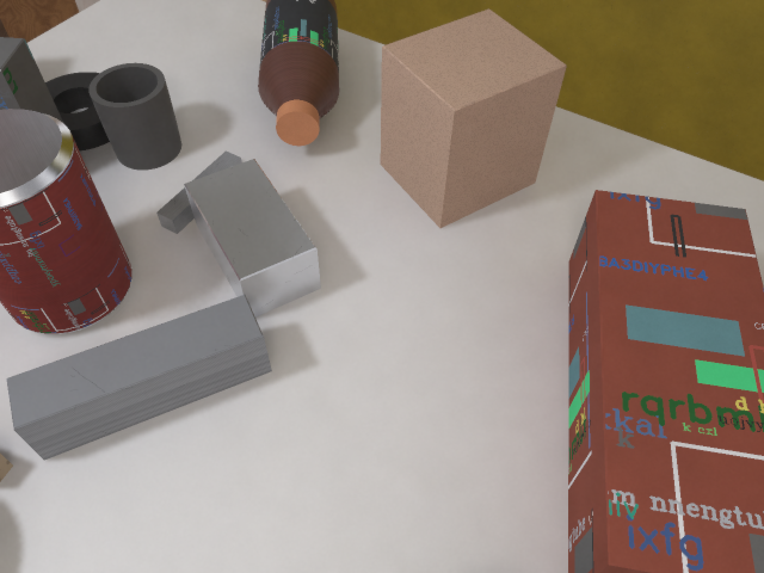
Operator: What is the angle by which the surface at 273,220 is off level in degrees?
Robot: 0
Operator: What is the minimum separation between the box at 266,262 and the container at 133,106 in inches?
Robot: 2.6
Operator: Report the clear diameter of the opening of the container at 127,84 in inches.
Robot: 1.6
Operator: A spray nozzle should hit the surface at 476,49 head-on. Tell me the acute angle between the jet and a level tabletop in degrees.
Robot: 90
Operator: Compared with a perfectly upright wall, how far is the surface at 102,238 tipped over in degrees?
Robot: 0
